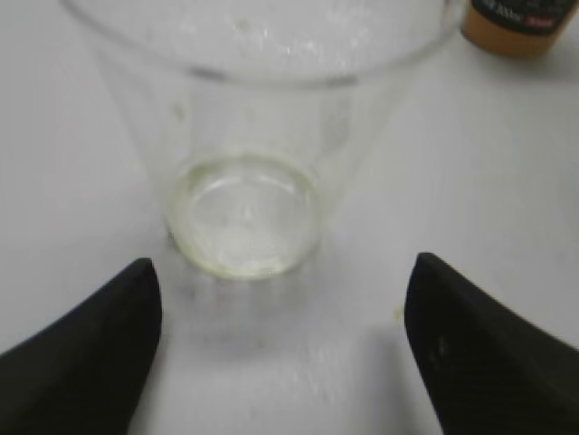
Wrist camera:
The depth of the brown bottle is 22.2 centimeters.
